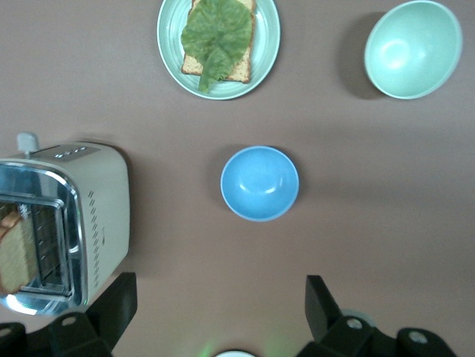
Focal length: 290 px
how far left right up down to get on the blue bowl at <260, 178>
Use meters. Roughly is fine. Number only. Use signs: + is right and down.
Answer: 0.05, -0.04
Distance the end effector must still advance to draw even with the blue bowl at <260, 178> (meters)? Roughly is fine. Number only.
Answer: 0.38
